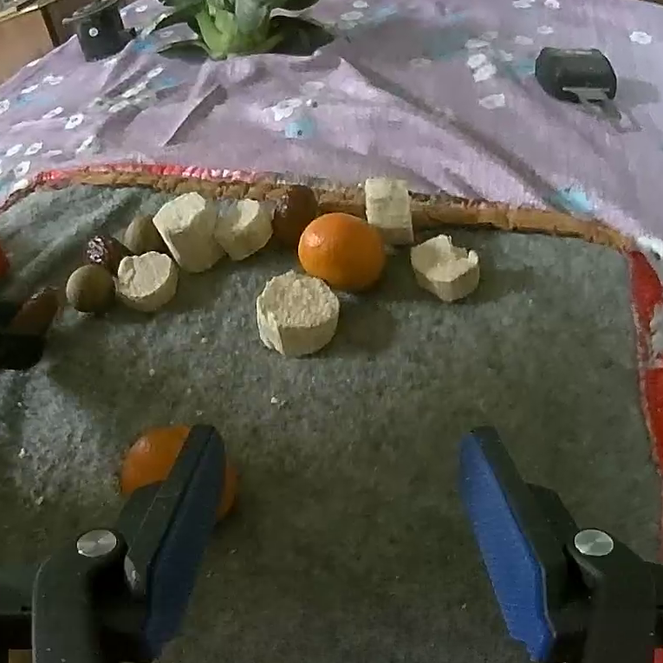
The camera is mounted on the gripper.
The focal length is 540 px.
What width must the gripper clear to close on the orange at [338, 249]? A rough figure will do.
Answer: Just about 3 centimeters.
